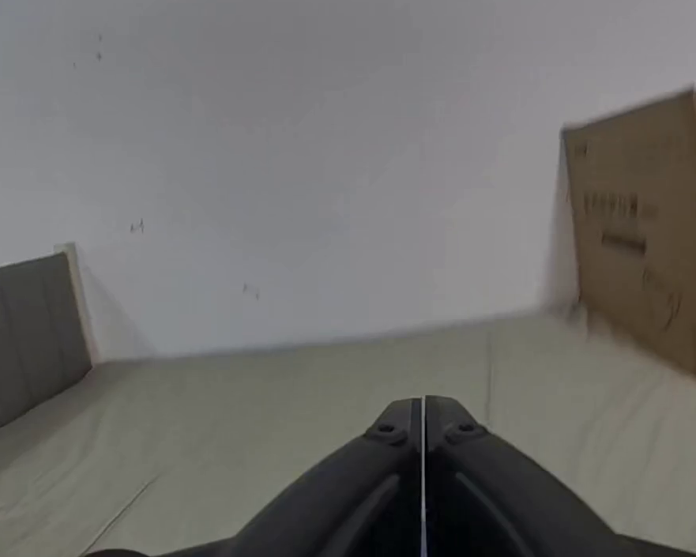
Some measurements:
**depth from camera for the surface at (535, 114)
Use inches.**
43.1 in or so.

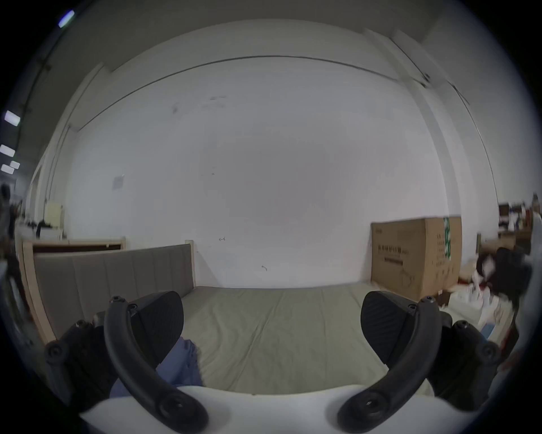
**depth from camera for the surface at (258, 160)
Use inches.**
50.3 in or so.

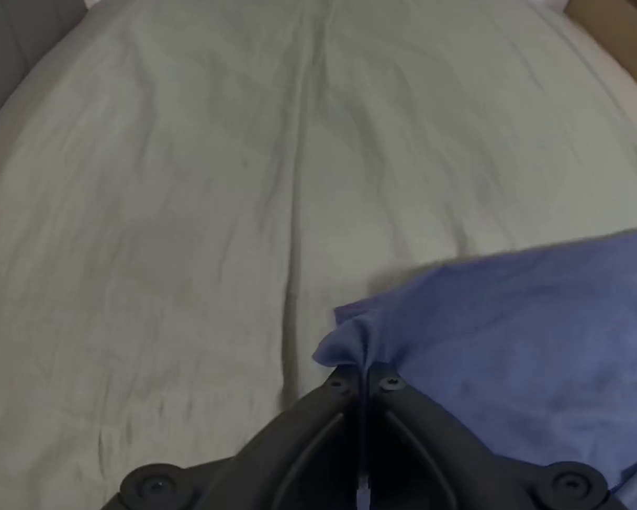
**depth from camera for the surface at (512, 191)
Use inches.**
7.4 in or so.

